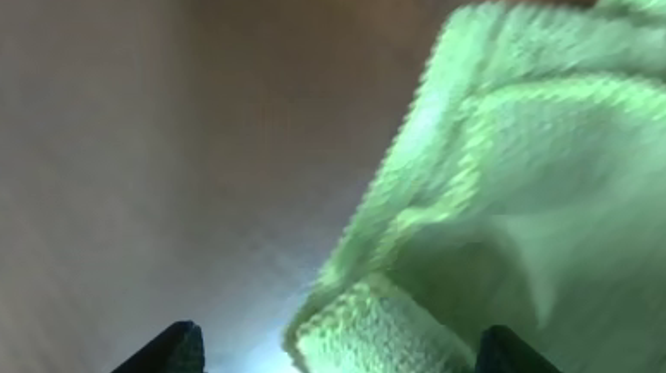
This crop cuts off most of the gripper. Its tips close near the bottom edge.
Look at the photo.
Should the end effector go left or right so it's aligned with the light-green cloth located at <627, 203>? right
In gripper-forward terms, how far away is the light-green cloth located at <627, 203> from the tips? around 2.2 centimeters
